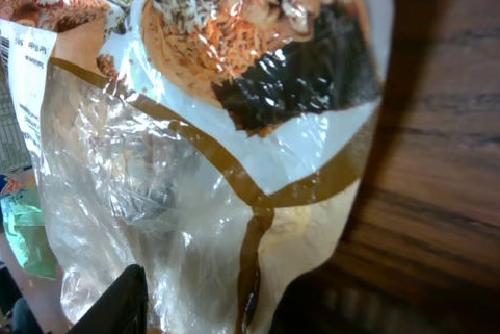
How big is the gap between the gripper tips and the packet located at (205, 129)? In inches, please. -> About 1.8 inches
